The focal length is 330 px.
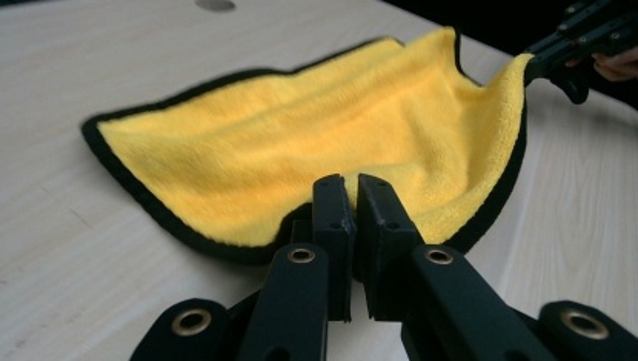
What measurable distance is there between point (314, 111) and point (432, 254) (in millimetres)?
207

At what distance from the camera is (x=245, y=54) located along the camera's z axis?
0.348 m

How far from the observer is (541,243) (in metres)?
0.241

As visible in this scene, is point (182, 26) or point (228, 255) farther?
point (182, 26)

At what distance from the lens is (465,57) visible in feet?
1.481

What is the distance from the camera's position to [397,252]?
0.255 feet

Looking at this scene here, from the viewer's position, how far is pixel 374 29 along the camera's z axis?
1.514 feet

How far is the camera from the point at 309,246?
0.075 m

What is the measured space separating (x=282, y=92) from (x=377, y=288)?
22.4 cm

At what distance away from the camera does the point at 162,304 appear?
16.4 cm

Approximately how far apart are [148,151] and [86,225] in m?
0.053

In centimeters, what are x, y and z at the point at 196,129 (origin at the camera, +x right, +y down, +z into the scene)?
(-8.8, -3.6, 23.8)

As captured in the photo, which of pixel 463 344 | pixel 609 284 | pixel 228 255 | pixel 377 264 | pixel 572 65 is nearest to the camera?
pixel 463 344

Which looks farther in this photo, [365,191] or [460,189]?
[460,189]

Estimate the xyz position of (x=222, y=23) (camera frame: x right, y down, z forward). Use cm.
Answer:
(-11.3, -18.3, 38.9)

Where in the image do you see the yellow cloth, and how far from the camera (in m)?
(302, 134), 0.255 m

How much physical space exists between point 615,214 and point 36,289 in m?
0.405

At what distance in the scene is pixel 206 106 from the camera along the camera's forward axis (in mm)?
250
